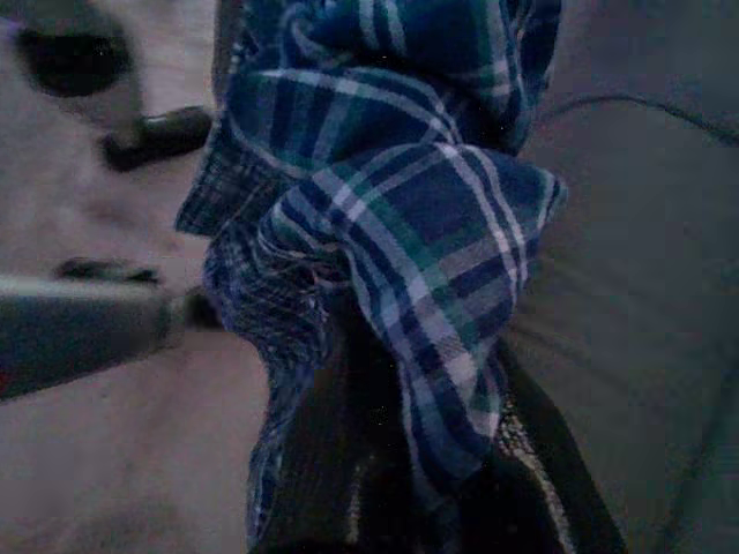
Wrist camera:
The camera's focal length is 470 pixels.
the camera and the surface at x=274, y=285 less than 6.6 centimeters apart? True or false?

false

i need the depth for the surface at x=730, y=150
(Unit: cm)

36.5

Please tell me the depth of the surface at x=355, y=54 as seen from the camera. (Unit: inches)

3.0

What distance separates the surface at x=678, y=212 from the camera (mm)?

359

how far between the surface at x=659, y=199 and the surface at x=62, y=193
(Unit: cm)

83.4

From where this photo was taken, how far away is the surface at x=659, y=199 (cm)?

36.1

